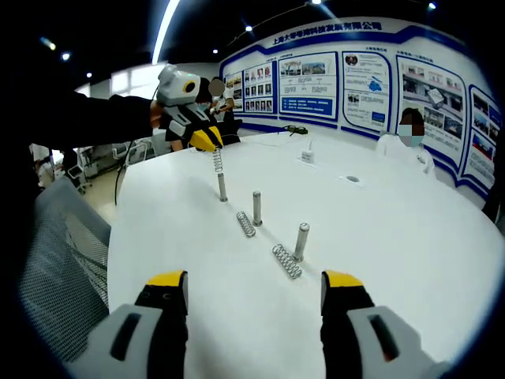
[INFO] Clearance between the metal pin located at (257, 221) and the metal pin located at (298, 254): 8.2 centimetres
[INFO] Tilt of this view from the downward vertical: 61 degrees
